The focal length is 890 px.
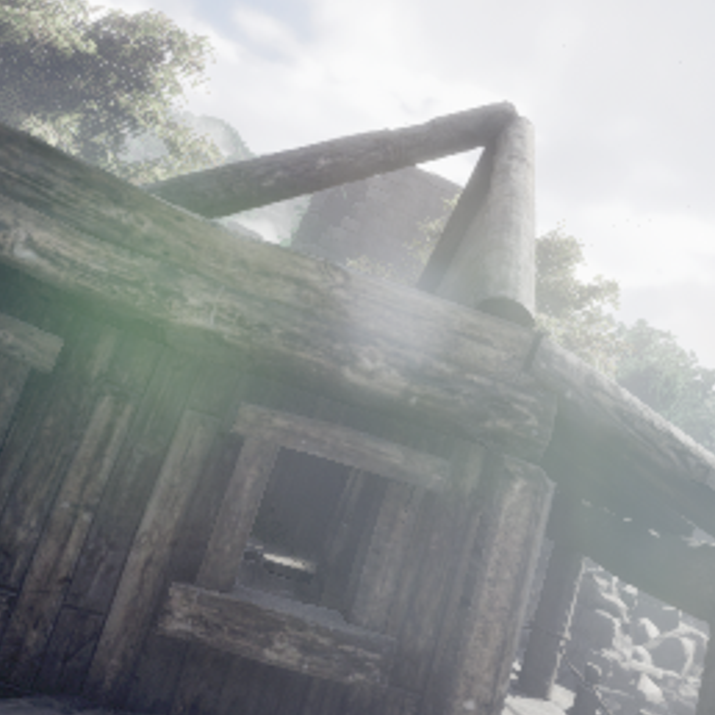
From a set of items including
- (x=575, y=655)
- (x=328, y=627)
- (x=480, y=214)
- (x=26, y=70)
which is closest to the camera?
(x=328, y=627)

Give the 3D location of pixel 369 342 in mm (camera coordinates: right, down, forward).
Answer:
(128, -100, 5856)

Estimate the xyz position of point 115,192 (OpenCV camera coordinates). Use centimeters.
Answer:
(-141, -102, 590)

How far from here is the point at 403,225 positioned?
2946 cm

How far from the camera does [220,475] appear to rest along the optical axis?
5778 millimetres

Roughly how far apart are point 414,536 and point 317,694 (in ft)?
3.56

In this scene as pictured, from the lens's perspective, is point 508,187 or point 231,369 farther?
point 508,187

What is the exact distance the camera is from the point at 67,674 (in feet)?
18.3

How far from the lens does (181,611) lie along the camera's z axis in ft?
18.2

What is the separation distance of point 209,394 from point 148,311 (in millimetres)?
615

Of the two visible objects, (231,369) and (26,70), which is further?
(26,70)

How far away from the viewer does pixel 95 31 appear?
73.8 feet

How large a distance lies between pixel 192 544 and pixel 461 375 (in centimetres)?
191

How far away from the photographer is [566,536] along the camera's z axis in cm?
1009

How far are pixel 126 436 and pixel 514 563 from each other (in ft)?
8.18

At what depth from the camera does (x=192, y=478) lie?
577cm

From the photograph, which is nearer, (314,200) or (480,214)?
(480,214)

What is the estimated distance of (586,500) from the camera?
10.2 m

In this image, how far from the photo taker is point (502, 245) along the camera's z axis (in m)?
6.73

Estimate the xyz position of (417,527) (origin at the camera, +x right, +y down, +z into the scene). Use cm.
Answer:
(43, 109, 580)

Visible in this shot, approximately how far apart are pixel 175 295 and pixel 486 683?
3.06 metres

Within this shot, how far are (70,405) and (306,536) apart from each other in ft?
31.0

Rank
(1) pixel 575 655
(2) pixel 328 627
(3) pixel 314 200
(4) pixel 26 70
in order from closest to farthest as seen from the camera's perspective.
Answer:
(2) pixel 328 627 < (1) pixel 575 655 < (4) pixel 26 70 < (3) pixel 314 200
